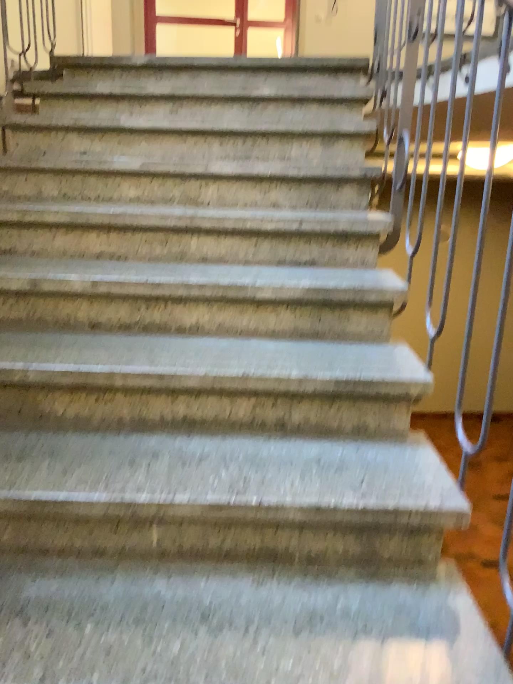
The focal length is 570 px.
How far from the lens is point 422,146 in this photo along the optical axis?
1545 mm

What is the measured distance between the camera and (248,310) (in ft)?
5.49

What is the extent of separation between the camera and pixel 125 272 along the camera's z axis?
1843 mm

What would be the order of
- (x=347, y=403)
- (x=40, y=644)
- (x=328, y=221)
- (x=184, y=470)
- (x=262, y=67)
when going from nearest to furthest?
(x=40, y=644), (x=184, y=470), (x=347, y=403), (x=328, y=221), (x=262, y=67)

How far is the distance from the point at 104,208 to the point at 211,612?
1.56 m

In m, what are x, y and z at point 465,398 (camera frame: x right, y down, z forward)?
(0.44, 0.13, 1.19)

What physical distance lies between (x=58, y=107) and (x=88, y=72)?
383 mm

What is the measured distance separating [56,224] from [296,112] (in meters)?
1.17

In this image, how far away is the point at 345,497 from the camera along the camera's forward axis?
1.16 metres

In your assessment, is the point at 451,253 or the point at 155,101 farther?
the point at 155,101

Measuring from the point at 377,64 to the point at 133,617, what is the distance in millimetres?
2023

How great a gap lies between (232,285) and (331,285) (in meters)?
0.30

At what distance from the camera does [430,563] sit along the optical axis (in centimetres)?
123

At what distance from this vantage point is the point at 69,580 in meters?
1.18

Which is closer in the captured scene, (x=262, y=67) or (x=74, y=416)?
(x=74, y=416)

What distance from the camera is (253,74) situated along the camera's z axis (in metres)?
2.61

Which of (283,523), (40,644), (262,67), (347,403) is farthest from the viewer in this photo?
(262,67)

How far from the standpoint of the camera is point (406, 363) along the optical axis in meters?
1.55

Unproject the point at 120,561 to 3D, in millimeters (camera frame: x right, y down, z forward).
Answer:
(-293, 491, 1231)

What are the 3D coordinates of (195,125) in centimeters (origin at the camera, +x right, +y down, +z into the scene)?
(-27, -93, 254)

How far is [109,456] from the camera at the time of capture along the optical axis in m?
1.33

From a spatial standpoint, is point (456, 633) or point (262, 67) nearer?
point (456, 633)

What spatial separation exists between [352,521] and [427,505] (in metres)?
0.15
